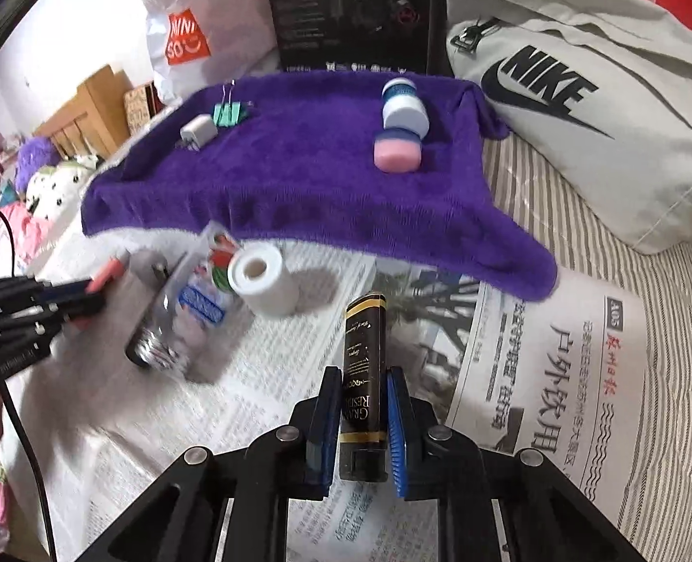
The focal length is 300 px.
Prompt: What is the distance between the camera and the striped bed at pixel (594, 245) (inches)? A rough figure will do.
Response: about 6 inches

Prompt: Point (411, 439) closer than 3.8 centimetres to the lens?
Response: no

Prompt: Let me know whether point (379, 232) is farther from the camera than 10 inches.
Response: no

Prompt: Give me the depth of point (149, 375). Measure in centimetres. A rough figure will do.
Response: about 14 centimetres

